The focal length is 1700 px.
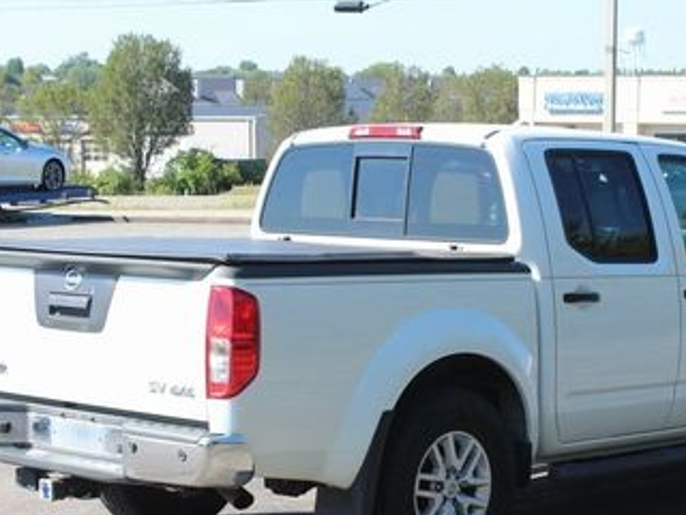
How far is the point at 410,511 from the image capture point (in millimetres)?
7069

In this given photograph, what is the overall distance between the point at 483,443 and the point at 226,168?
5982 centimetres

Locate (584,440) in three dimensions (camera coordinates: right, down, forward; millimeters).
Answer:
(1137, 864, 7940)

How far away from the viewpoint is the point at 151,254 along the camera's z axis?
271 inches

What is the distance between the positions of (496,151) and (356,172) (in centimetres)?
92

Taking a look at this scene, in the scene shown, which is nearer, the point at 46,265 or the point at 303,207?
the point at 46,265

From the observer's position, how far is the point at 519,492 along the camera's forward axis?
925 centimetres

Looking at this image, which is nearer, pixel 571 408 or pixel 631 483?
pixel 571 408

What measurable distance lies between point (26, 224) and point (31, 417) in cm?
2958

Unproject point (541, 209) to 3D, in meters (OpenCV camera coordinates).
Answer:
(0.91, -0.22, 7.82)

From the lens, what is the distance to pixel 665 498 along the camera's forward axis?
9.15 m

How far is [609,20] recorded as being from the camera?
3341cm

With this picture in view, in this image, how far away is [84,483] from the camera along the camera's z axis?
736cm

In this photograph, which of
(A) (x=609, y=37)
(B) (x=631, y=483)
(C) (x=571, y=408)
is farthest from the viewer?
(A) (x=609, y=37)

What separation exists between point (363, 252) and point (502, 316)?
0.69 metres

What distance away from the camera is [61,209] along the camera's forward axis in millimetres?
43073

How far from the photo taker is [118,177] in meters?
71.8

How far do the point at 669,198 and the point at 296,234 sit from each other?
190 cm

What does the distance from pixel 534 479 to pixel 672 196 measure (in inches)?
63.6

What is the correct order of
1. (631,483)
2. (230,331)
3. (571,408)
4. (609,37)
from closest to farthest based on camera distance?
(230,331)
(571,408)
(631,483)
(609,37)

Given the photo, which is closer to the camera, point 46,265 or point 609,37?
point 46,265

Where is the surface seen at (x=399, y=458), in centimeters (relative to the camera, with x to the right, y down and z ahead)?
(23, 83, 701)

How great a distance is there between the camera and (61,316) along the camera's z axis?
710 cm
